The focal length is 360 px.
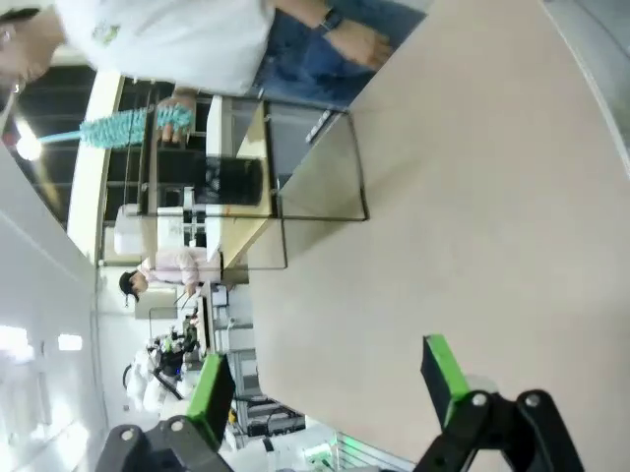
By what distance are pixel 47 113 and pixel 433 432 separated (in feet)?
21.078

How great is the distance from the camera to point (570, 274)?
25.4cm

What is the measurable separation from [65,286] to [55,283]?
1.252 ft

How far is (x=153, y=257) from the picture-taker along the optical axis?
0.650m

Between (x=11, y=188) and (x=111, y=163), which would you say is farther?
(x=111, y=163)

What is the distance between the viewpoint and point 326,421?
0.703 metres

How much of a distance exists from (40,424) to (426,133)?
3.886m

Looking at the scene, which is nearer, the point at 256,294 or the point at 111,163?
the point at 256,294

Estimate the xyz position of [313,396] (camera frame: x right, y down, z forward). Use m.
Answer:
(-0.005, 0.353, 0.763)

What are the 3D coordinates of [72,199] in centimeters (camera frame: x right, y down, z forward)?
(-379.5, -69.0, 458.2)

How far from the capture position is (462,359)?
0.374 meters

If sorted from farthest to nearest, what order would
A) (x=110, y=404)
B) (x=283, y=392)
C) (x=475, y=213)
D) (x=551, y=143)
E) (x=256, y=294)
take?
(x=110, y=404), (x=256, y=294), (x=283, y=392), (x=475, y=213), (x=551, y=143)

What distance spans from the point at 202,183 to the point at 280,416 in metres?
2.450

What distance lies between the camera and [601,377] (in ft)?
0.700

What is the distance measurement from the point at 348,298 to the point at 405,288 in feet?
0.521

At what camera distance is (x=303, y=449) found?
0.939 metres

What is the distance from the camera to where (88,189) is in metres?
4.706

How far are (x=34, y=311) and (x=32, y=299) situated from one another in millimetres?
124

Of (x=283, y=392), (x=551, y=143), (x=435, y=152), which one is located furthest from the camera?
(x=283, y=392)

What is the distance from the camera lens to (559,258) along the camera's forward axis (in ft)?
0.871

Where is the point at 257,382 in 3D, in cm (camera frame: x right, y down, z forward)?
(-42.2, 100.4, 240.7)

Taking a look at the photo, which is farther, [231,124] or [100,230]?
[100,230]

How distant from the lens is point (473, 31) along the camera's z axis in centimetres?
33.2
